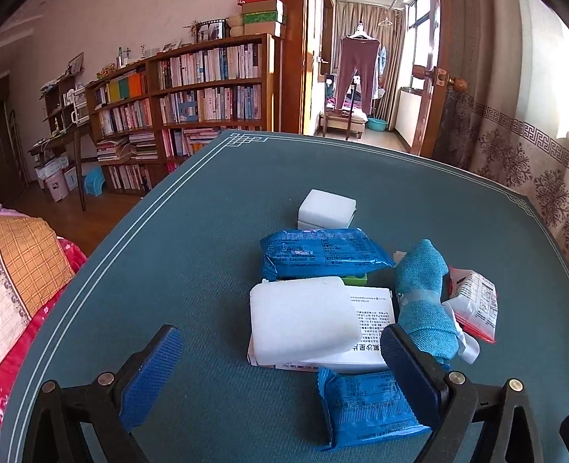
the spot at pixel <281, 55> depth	1.16 metres.
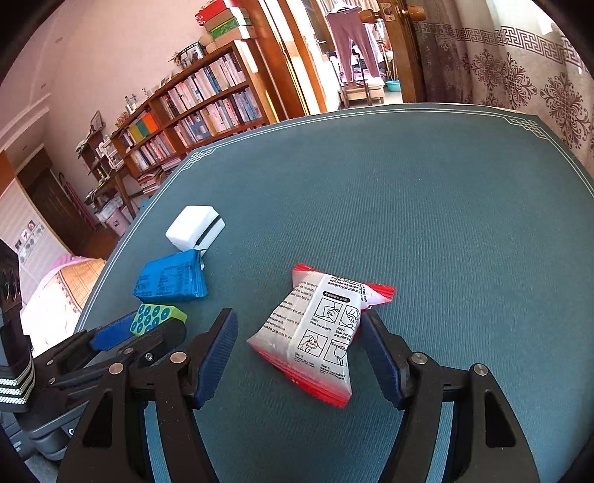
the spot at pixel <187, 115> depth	1.24 metres.
